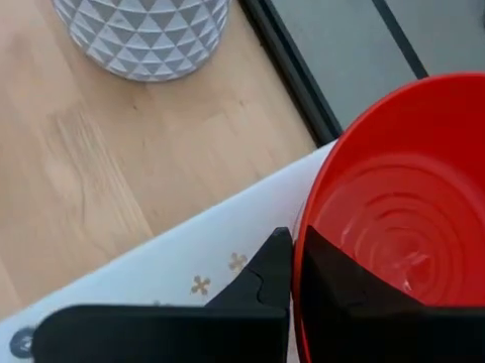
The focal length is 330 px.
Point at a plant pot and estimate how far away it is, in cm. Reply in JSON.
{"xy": [143, 36], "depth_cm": 20.4}
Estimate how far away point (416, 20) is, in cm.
152.3
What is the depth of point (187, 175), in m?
0.260
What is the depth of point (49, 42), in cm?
25.2
